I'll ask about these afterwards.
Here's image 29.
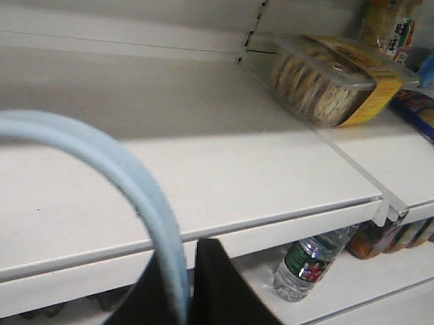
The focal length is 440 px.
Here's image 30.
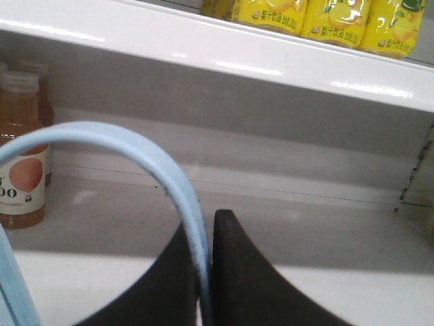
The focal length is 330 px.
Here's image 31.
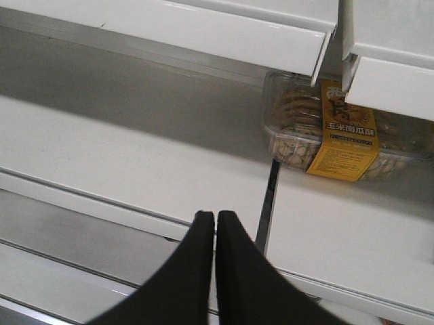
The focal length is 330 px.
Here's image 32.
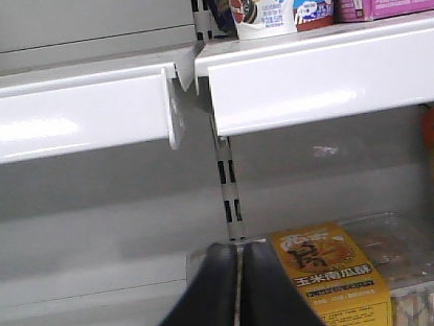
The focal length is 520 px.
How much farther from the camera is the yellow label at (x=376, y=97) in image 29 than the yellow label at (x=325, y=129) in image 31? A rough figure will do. 219 millimetres
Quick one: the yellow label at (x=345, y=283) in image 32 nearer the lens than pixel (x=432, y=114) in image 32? yep
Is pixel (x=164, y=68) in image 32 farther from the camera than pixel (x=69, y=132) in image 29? yep
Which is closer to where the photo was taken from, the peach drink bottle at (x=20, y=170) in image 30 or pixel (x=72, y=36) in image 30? pixel (x=72, y=36) in image 30
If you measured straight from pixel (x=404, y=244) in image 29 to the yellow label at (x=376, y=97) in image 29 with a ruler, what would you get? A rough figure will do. roughly 365 millimetres
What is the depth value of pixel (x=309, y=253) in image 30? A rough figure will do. roughly 514 millimetres
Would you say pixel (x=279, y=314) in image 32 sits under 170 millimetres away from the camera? yep
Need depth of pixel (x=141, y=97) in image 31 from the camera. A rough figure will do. roughly 604 millimetres
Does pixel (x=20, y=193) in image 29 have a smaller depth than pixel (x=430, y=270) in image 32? yep
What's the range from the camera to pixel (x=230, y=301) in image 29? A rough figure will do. roughly 86 millimetres
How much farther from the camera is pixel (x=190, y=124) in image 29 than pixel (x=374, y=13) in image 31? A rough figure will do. 306 millimetres
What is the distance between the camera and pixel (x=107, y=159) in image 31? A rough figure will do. roughly 500 millimetres
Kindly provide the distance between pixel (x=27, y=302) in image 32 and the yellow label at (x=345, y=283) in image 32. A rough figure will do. roughly 399 millimetres
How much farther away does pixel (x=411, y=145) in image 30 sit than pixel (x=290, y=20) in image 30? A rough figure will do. roughly 352 millimetres
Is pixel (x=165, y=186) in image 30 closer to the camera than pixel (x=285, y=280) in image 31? nope
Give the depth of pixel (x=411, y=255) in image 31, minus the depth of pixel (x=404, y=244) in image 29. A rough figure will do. -461 millimetres
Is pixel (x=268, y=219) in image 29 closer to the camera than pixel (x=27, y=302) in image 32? yep
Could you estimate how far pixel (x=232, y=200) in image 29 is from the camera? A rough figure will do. roughly 450 millimetres
